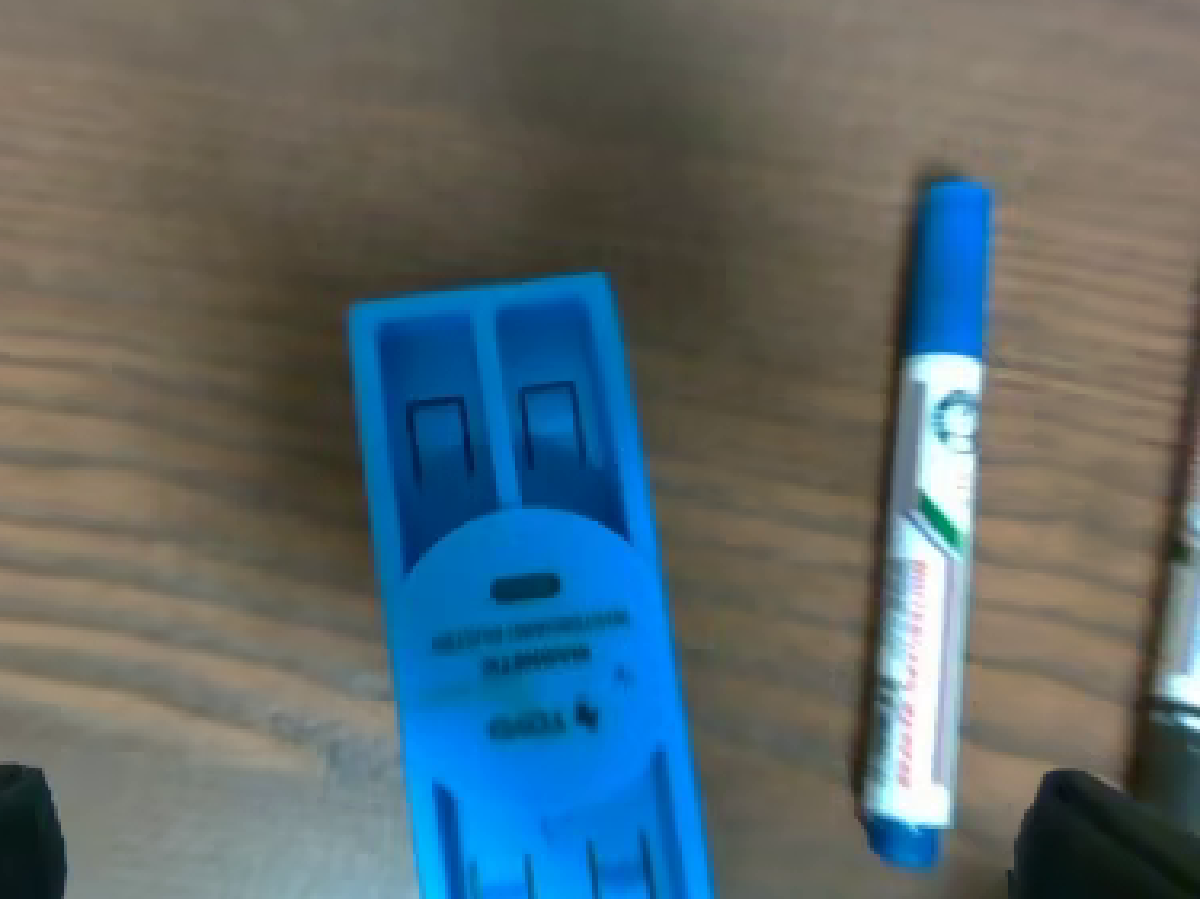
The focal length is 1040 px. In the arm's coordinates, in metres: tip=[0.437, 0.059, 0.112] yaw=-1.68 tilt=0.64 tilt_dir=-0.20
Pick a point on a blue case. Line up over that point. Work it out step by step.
Blue case: at (545, 743)
Where the gripper would land: (491, 742)
Error right in the image ≈ 0.010 m
Error up in the image ≈ -0.001 m
Image right, in the arm's axes = (cos(yaw), sin(yaw)) = (cos(-1.68), sin(-1.68)) = (-0.109, -0.994)
Image up, in the arm's axes = (-sin(yaw), cos(yaw)) = (0.994, -0.109)
Move = error right × image right + error up × image up = 0.010 × (-0.109, -0.994) + (-0.001) × (0.994, -0.109) = (-0.002, -0.010) m
Target = tip + move = (0.437, 0.059) + (-0.002, -0.010) = (0.435, 0.049) m
Distance to move = √((-0.002)² + (-0.010)²) = 0.010 m
Lined up already (within 0.02 m)? 0.010 < 0.02, so yes
